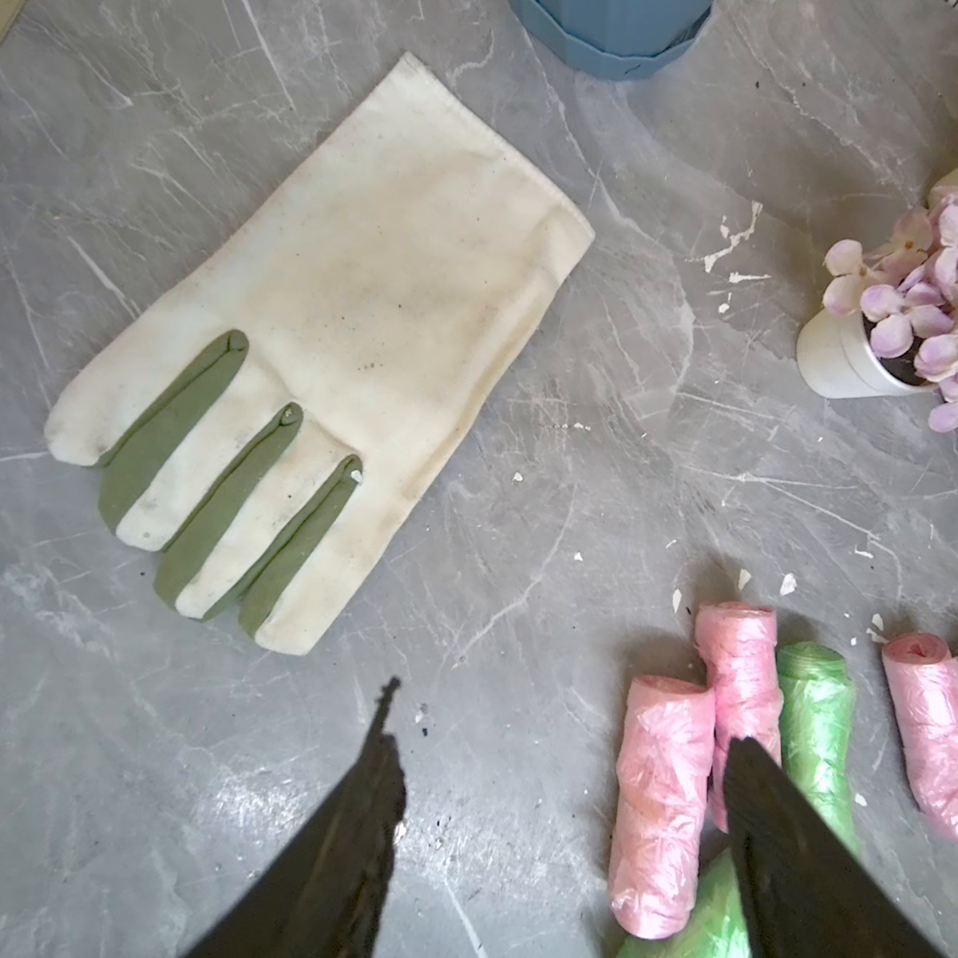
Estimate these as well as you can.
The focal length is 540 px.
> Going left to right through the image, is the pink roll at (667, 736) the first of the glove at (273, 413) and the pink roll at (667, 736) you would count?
No.
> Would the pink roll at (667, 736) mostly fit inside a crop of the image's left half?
No.
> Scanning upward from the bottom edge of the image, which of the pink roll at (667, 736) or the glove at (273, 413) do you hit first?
The pink roll.
